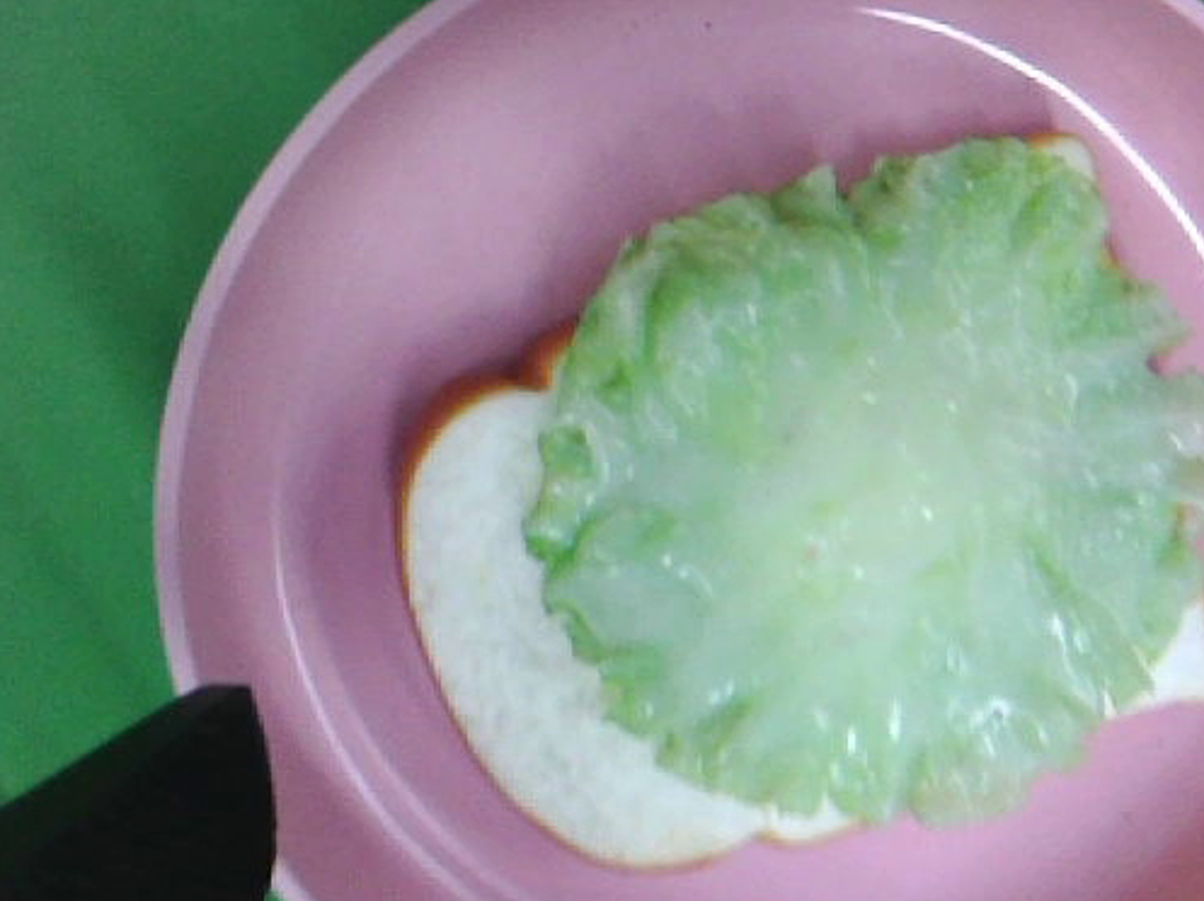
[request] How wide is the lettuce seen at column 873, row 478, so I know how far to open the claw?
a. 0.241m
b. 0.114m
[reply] b
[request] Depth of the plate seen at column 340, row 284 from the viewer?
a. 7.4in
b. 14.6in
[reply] a
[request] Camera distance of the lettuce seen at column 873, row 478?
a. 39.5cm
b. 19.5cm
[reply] b
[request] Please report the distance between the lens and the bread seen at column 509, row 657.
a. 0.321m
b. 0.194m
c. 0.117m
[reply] b
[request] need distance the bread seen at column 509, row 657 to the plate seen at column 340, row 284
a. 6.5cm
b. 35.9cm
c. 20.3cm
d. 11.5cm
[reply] a
